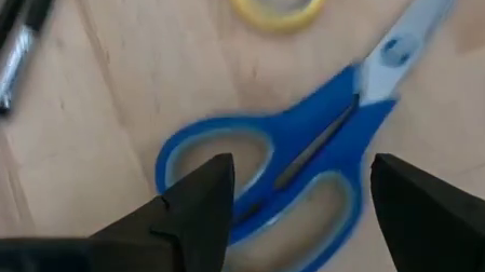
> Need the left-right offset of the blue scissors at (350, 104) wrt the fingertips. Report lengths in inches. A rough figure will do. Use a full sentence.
The sideways correction needed to align the end effector with the blue scissors at (350, 104) is 1 in to the right.
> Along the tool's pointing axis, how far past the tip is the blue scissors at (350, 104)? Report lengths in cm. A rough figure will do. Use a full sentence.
Measured along the approach axis, the fingertips are short of the blue scissors at (350, 104) by 4 cm.
